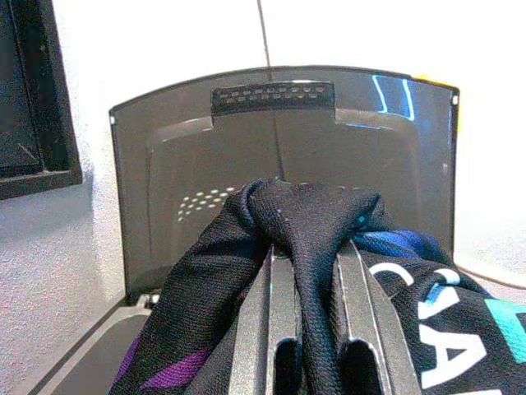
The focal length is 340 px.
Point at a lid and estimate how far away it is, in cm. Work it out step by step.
Position in the image: (192, 140)
Edge pixels: (119, 194), (454, 145)
Size in the image = sqrt((454 - 119)^2 + (194 - 145)^2) = 339 px
Physical size ≈ 41.1 cm
Depth = focal length * physical size / size in the image = 340 * 41.1 / 339 = 41.2 cm
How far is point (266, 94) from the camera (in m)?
0.374
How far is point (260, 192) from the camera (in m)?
0.113
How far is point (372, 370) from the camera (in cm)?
6.3
